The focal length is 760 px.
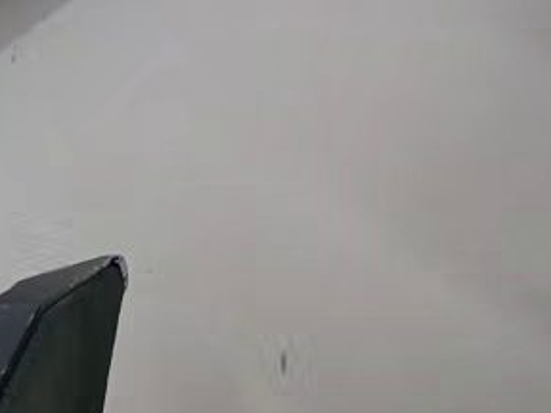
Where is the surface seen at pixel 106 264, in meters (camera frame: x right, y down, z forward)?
(-0.021, 0.008, 0.098)

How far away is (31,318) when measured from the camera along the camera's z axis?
75 mm

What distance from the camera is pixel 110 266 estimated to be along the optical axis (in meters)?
0.099

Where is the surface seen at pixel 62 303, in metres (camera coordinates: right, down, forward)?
(-0.022, 0.010, 0.080)

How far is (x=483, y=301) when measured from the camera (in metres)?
0.130

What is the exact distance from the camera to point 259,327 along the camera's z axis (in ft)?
0.475

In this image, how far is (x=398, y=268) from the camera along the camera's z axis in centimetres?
14.3

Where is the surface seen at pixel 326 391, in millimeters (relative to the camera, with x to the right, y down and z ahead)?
(9, 32, 131)

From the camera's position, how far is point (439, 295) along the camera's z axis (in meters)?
0.135

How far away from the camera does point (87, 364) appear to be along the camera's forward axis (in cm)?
8.9

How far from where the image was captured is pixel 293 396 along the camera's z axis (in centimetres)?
13.2

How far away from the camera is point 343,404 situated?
128 mm
